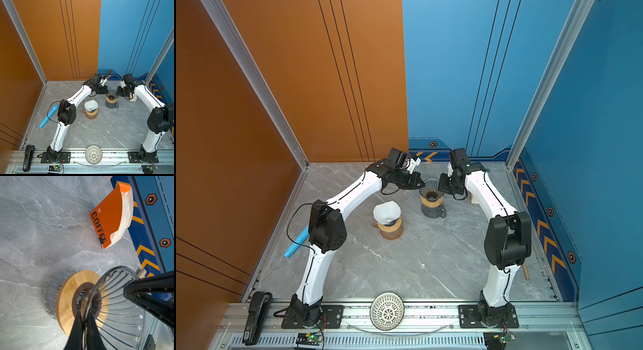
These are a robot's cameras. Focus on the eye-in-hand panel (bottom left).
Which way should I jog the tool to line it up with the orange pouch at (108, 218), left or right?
Relative to the end effector, the orange pouch at (108, 218) falls on the right.
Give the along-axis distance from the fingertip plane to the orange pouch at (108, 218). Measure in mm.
Depth-wise, along the approach, the orange pouch at (108, 218) lies in front of the fingers by 247 mm.
